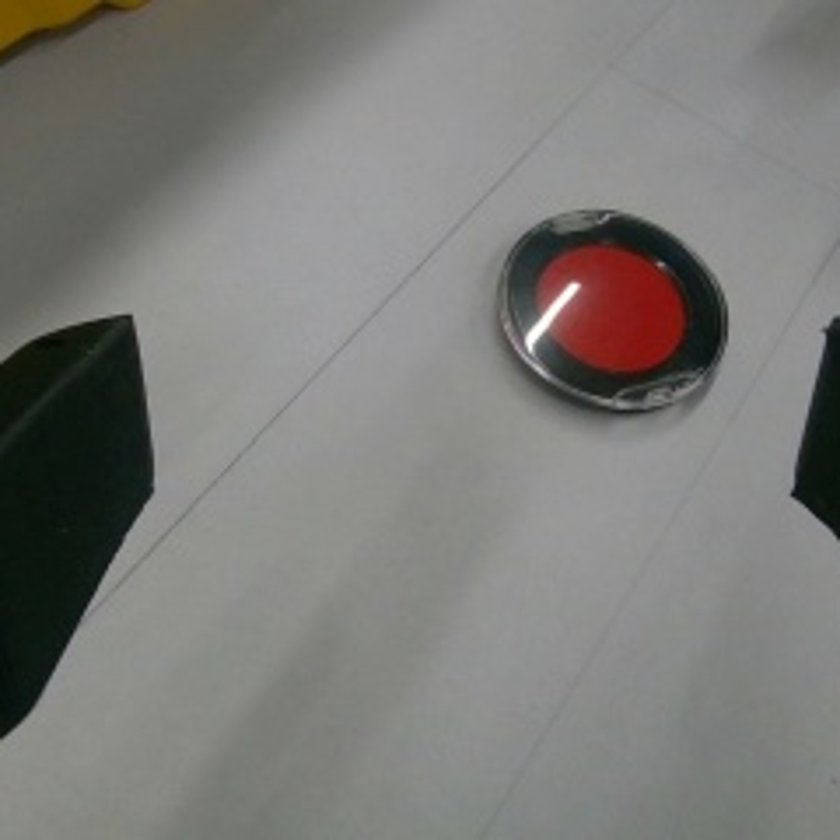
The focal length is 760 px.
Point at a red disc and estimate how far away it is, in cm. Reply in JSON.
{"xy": [614, 323], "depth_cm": 20.0}
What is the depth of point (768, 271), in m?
0.224
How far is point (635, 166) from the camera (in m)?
0.238
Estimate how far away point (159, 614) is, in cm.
16.4
